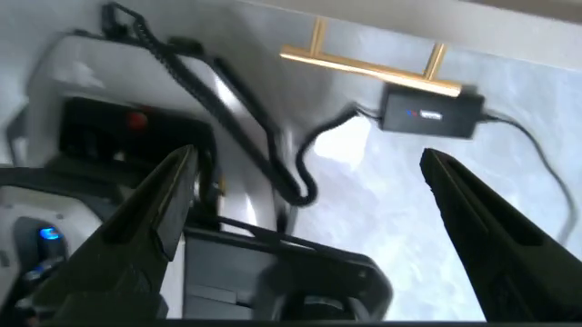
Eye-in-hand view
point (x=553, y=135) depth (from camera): 70 centimetres
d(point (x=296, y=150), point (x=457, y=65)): 43 centimetres
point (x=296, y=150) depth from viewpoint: 81 centimetres
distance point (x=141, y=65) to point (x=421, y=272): 97 centimetres
